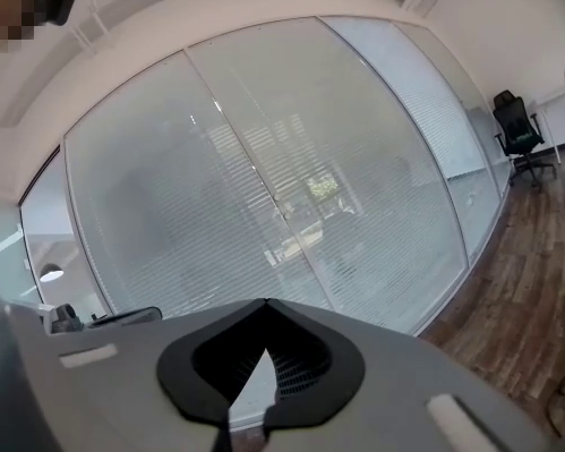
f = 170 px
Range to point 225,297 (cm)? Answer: Approximately 62.0 cm.
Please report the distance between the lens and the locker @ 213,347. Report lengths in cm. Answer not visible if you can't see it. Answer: not visible
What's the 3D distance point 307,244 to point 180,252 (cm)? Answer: Approximately 50.1 cm.
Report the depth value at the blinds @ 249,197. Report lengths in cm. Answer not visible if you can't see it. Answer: Approximately 63.7 cm.
